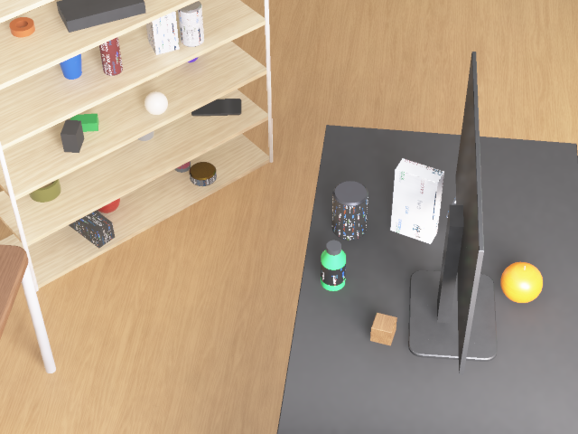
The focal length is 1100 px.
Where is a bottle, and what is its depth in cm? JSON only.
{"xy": [333, 267], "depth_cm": 218.8}
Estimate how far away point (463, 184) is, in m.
2.046
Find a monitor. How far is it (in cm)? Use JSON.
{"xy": [460, 262], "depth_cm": 202.2}
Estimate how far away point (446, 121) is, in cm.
369.3
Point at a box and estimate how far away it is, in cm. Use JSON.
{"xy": [416, 200], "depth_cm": 226.0}
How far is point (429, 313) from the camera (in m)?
2.181
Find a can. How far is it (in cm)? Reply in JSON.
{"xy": [349, 210], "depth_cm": 226.9}
